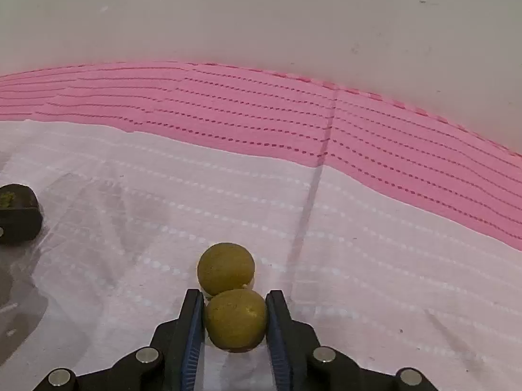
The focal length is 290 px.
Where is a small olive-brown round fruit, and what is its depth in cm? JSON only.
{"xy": [227, 264], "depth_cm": 11.9}
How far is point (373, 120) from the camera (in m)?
0.23
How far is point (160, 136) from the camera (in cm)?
21.0
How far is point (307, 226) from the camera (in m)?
0.15
